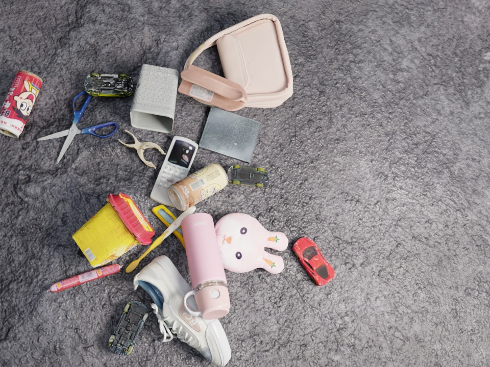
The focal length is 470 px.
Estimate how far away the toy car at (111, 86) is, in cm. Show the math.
Edges: (84, 84), (133, 86)
Real size across the line of sight ~ 10.6 cm
Size in the image = sqrt((133 - 84)**2 + (86 - 84)**2) = 49 px
Distance = focal length * real size / size in the image = 470 * 10.6 / 49 = 101.7 cm
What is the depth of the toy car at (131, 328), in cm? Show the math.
Edges: (140, 302), (116, 353)
Real size across the line of sight ~ 11.1 cm
Size in the image = sqrt((140 - 116)**2 + (353 - 302)**2) = 56 px
Distance = focal length * real size / size in the image = 470 * 11.1 / 56 = 93.2 cm
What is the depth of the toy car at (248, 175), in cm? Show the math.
Edges: (227, 173), (269, 178)
Real size across the line of sight ~ 9.0 cm
Size in the image = sqrt((269 - 227)**2 + (178 - 173)**2) = 42 px
Distance = focal length * real size / size in the image = 470 * 9.0 / 42 = 100.7 cm
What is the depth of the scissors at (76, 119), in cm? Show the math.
Edges: (39, 140), (89, 95)
Real size across the line of sight ~ 14.5 cm
Size in the image = sqrt((89 - 39)**2 + (140 - 95)**2) = 67 px
Distance = focal length * real size / size in the image = 470 * 14.5 / 67 = 101.7 cm
